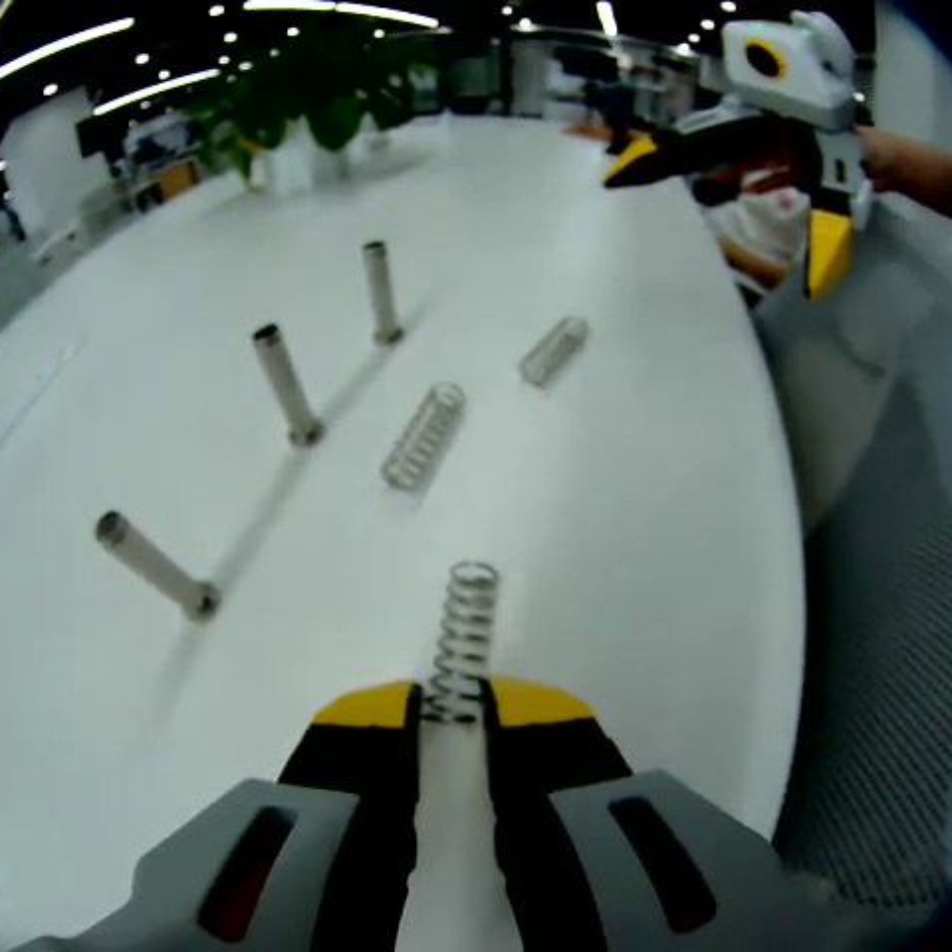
1. Give me the width of the spring @ (455,693), please. (in m) Format: JSON
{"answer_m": 0.016}
2. Pick the farther one: the spring @ (455,693) or the metal pin @ (119,536). Format: JSON
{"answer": "spring"}
3. what's the real distance the metal pin @ (119,536) to the spring @ (455,693)
(in m) Format: JSON
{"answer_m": 0.109}
